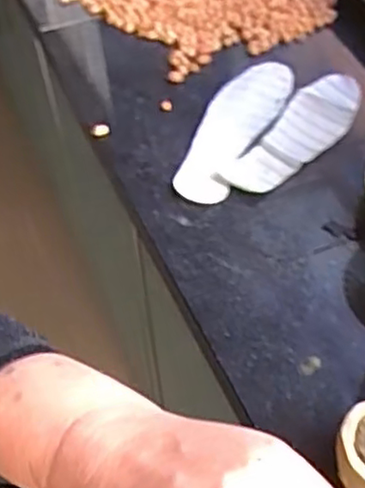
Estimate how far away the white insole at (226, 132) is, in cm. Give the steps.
Endpoints: (277, 61), (188, 201)
Real size ≈ 17.5 cm
Apparent size = √((277 − 188)² + (201 − 61)²) = 166 px
Focal length ≈ 650 px
Distance from the camera = focal length × real size / apparent size = 650 × 17.5 / 166 = 68.5 cm
